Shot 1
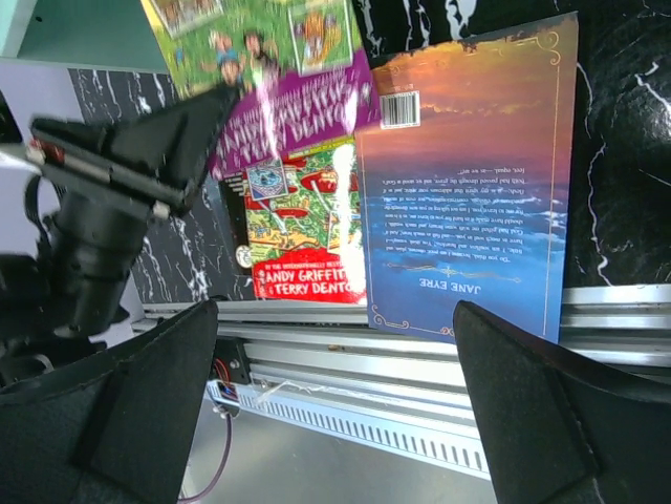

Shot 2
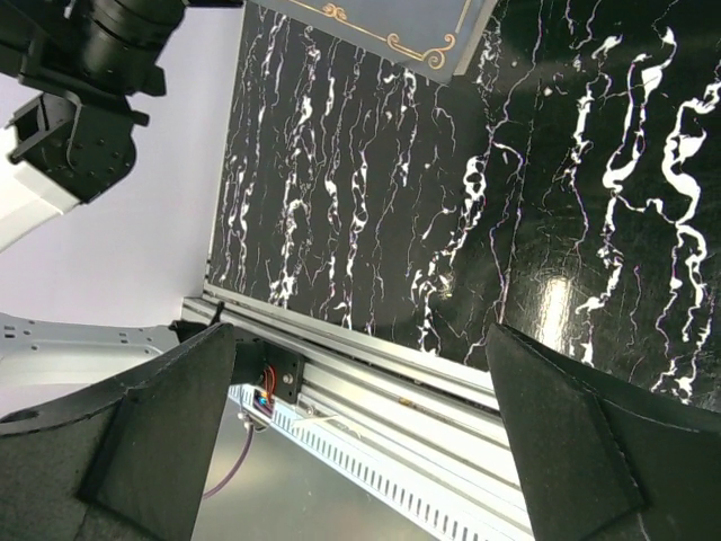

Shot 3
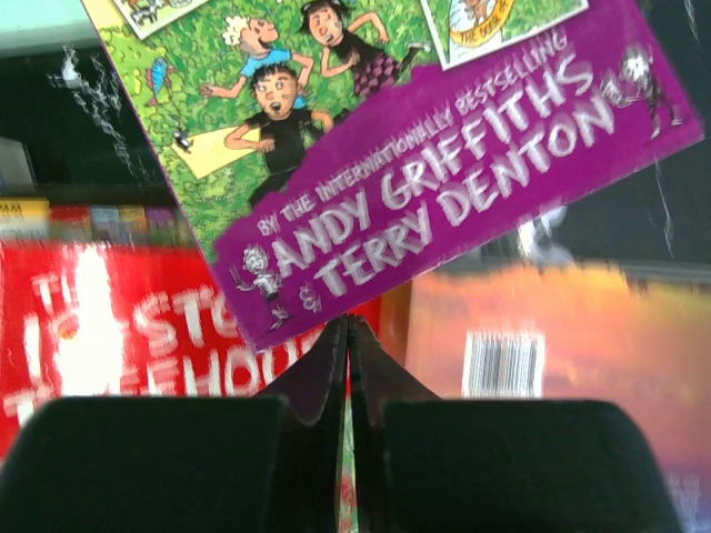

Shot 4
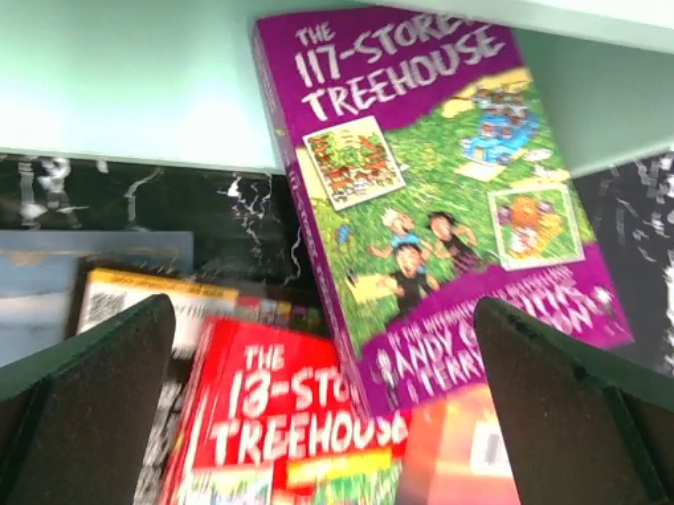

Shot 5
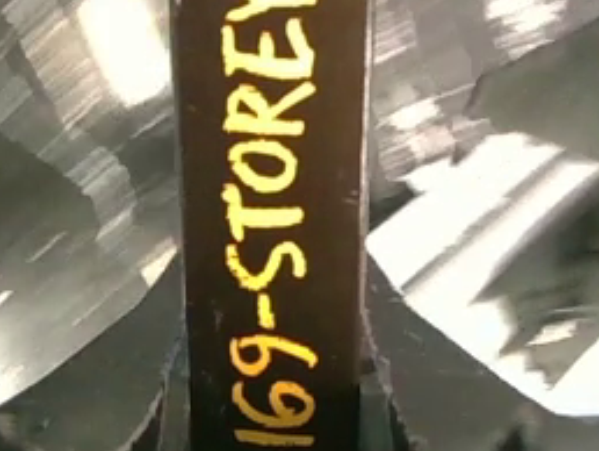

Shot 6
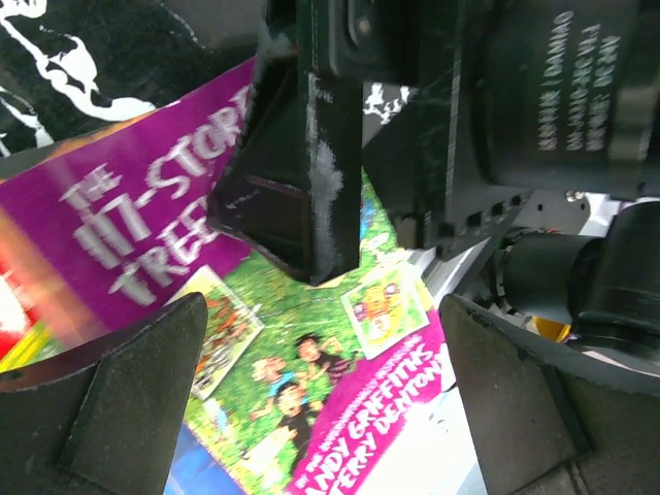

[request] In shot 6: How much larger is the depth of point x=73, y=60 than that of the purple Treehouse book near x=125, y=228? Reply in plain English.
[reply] 2.4 cm, approximately.
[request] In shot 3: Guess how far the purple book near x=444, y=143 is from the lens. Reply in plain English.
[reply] Estimated at 9.6 cm.
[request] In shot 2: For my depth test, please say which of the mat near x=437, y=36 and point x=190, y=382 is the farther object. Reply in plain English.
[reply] The mat near x=437, y=36.
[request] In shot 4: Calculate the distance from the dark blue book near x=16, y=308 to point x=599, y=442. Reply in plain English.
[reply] About 23.5 cm, straight-line.
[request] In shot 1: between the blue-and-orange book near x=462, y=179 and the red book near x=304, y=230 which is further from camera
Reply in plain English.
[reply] The red book, by depth.
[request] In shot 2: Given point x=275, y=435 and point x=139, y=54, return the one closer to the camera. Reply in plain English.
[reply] Point x=139, y=54 is closer.
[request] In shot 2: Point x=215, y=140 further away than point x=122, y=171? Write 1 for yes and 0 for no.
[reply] 1
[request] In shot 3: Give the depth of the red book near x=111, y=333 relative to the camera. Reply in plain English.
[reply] Roughly 13.1 cm from the viewpoint.
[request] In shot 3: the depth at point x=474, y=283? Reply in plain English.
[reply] It's about 14.9 cm away.
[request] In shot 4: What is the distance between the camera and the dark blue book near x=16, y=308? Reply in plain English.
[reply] Around 22.8 cm.
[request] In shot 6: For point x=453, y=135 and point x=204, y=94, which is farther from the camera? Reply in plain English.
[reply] Point x=204, y=94 is further.
